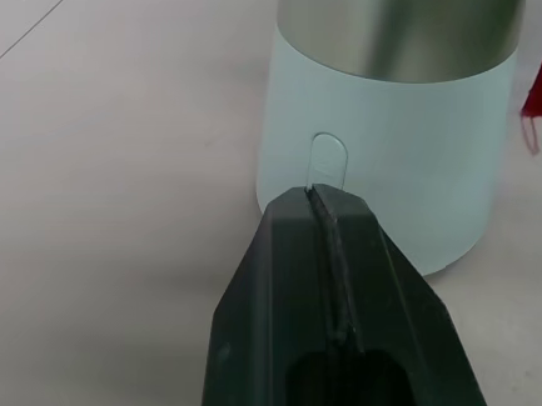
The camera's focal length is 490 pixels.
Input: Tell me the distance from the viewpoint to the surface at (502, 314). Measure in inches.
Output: About 5.5 inches from the camera.
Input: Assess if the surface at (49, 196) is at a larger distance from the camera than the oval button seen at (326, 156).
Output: yes
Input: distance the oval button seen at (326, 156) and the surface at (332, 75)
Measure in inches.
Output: 0.8 inches or so.
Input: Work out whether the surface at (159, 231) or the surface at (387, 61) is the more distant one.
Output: That would be the surface at (159, 231).
